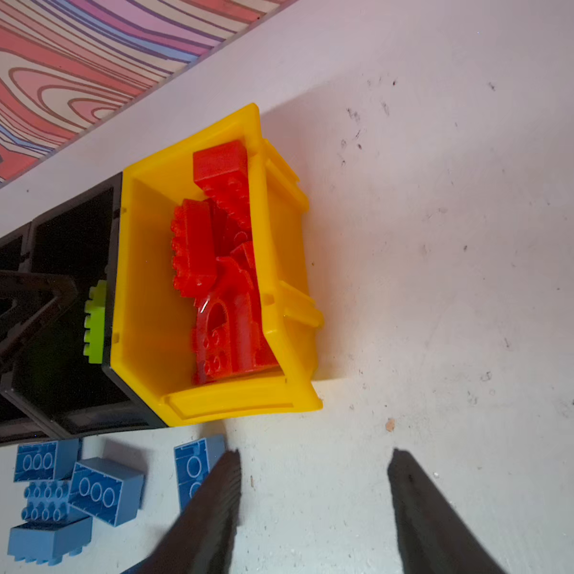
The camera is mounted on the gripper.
If this photo were cut into a left photo and a right photo, which one, right or left, would the blue brick at [107, 485] mostly be missing from? Return JSON.
Answer: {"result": "right"}
If the blue brick at [107, 485] were pushed sideways toward the image's middle, would it go right or left? Return JSON.
Answer: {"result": "right"}
Would someone who claims the yellow container at [152, 353] lies left of the image centre be mistaken? Return JSON.
Answer: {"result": "no"}
